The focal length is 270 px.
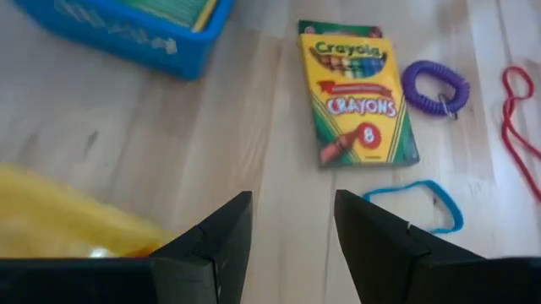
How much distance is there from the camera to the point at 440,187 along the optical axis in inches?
7.45

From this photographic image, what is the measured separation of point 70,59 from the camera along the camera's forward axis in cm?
15.6

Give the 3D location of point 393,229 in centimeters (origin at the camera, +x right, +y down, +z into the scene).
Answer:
(3.2, 2.0, 7.1)

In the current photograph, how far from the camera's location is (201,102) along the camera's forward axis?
0.17 meters

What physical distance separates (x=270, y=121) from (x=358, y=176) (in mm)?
68

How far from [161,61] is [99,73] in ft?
0.13

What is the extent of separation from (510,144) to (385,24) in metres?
0.14

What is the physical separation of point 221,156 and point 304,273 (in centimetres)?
8.0

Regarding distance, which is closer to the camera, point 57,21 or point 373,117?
point 57,21

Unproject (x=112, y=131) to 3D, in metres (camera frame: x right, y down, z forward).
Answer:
(-0.088, -0.013, 0.149)

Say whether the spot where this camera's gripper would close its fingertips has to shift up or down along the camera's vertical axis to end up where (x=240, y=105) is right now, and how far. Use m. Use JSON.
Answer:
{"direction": "up", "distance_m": 0.050}

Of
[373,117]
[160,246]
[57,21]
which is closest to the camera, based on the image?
[160,246]

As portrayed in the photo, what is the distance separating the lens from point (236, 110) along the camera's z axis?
0.563ft

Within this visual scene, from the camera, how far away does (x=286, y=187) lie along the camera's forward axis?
6.44 inches

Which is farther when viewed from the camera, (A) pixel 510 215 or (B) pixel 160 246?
(A) pixel 510 215

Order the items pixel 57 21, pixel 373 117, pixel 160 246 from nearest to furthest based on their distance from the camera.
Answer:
pixel 160 246
pixel 57 21
pixel 373 117

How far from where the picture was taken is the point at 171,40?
0.12 metres

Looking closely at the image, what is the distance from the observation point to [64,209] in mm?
83

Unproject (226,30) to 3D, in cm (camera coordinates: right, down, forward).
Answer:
(-3.1, -8.6, 18.9)

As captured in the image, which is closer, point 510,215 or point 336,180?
point 336,180

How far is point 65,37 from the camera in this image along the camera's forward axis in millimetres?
156

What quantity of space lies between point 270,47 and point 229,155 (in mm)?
87

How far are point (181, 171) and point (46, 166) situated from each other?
6.5 cm

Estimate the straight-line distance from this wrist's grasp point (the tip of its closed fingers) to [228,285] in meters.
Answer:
0.05

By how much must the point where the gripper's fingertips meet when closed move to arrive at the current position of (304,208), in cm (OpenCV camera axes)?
(0.9, 1.3, 5.3)

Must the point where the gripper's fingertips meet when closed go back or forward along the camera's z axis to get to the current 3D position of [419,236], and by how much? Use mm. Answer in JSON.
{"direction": "back", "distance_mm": 42}

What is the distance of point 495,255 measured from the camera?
18.4 centimetres
